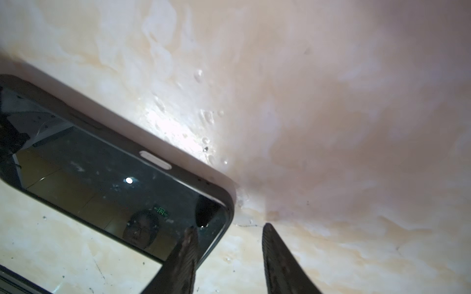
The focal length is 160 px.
### Which way is the phone near (x=69, y=161) from the hand, and how far along each of the hand's axes?
Left by 9.6 centimetres, up by 3.1 centimetres, forward by 2.4 centimetres

